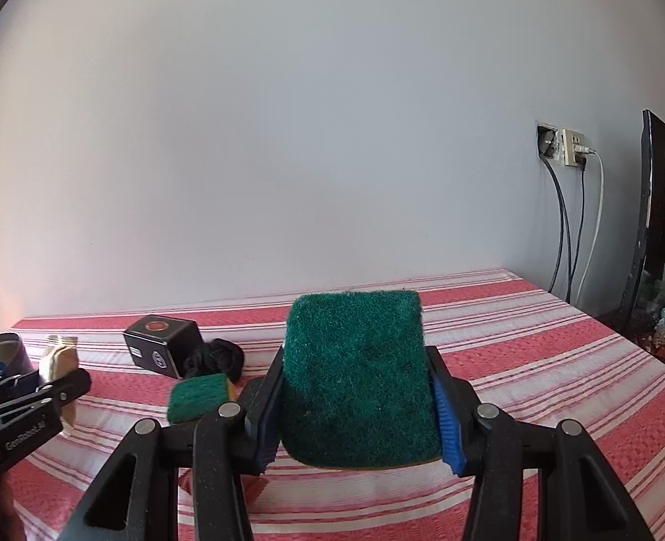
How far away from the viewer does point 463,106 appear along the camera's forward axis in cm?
42.0

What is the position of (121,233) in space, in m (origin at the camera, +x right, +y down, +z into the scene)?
(-0.358, -0.063, 0.405)

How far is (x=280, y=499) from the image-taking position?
13.2 centimetres

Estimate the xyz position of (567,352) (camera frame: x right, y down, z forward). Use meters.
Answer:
(0.240, 0.084, 0.226)

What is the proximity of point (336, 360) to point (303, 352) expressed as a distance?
0.012 meters

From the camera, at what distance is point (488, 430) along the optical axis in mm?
64

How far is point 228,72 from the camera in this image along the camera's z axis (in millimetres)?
360

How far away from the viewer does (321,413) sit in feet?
0.289

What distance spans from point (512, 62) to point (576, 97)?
0.731 feet

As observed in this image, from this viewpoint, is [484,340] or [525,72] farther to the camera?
[525,72]

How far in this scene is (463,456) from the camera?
0.061m

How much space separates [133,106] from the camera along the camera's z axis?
1.146 feet

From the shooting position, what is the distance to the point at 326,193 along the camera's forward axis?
43.6 centimetres

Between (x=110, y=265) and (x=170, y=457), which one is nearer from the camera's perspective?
(x=170, y=457)

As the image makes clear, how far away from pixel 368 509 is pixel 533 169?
61.3 cm

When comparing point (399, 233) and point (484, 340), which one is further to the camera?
point (399, 233)

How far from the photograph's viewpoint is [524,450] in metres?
0.057

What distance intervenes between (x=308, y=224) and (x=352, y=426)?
0.382 metres

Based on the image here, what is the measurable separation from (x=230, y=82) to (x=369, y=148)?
0.242 meters

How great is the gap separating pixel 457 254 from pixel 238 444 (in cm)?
49.7

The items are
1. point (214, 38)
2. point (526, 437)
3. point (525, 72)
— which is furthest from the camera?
point (525, 72)

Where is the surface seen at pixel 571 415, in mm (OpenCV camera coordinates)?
(179, 111, 150)

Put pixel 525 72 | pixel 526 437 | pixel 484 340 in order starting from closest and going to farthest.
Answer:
pixel 526 437 → pixel 484 340 → pixel 525 72
